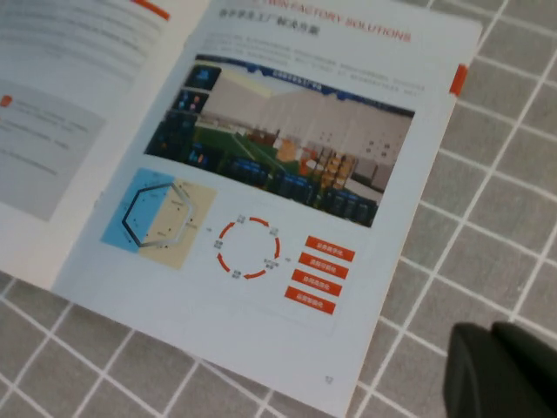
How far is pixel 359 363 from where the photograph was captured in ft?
0.998

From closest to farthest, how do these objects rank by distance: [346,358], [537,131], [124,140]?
[346,358] → [537,131] → [124,140]

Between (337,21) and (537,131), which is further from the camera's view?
(337,21)

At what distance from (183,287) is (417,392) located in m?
0.153

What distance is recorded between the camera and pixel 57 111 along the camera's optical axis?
391 mm

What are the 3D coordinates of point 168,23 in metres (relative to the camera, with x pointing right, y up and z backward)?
(-0.084, 0.153, -0.411)

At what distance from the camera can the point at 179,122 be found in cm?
38.0

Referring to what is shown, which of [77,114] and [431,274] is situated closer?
[431,274]

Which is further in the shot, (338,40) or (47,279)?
(338,40)

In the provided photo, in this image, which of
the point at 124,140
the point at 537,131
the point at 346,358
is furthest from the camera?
the point at 124,140

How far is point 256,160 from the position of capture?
0.360 m

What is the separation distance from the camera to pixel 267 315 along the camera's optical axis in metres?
0.322

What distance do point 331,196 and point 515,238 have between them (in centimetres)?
11.3

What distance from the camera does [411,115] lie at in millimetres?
357

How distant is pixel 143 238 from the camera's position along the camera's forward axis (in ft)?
1.155

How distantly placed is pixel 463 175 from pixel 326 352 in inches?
5.57

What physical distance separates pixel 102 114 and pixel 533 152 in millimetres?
296

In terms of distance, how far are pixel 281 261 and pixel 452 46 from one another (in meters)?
0.194

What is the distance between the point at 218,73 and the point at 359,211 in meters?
0.150

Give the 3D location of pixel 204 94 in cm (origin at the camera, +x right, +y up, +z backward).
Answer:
(-5.2, 9.2, -38.5)

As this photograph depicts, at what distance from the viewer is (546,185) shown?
32.7 cm

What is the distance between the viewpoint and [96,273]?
34.9cm

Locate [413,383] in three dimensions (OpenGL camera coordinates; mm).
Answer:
(77, -91, -298)
